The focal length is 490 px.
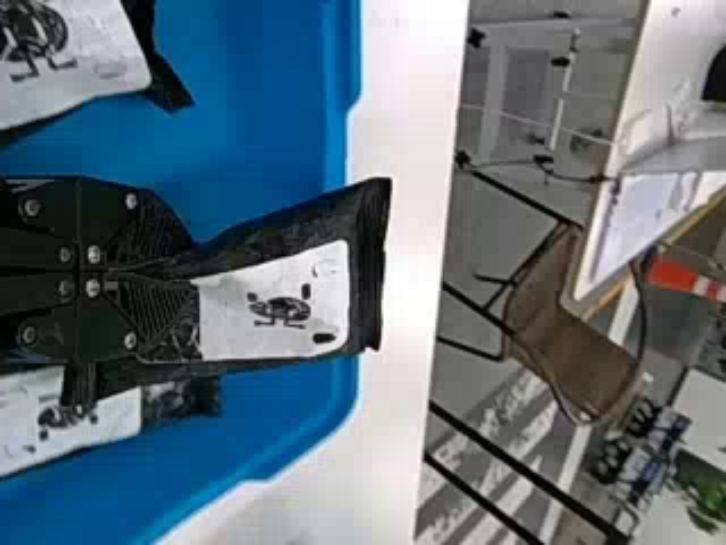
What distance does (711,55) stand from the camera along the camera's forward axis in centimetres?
105.5

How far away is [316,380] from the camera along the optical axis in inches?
12.58

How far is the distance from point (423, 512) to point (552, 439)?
84.26 inches

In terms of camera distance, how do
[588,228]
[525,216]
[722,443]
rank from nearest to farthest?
[588,228] → [525,216] → [722,443]

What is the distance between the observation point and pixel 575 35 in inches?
37.02

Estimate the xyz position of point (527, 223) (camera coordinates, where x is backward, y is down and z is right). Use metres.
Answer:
(-2.420, -0.239, 0.799)

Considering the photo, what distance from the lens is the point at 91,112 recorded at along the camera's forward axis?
8.49 inches

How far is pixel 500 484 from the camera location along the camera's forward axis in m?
3.881

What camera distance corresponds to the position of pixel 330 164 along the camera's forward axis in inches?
9.52

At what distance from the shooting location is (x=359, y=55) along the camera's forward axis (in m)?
0.223

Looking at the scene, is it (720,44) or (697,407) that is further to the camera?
(697,407)

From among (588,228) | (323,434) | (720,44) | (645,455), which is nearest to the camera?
(323,434)

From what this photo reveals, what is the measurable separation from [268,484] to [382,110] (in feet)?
1.066

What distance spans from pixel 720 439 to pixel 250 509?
1023.9cm

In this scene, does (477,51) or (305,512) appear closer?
(305,512)

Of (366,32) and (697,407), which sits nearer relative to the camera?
(366,32)

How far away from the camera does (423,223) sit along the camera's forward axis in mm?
437

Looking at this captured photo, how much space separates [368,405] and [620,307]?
14.779 ft

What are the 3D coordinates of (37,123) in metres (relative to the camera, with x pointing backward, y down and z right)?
(-0.201, -0.063, -0.138)

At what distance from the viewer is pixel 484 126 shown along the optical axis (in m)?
1.161

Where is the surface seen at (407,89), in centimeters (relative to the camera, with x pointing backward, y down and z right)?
(-36.1, -13.4, 3.2)

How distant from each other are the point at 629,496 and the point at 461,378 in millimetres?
6329

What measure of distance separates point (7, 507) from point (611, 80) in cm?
279.9
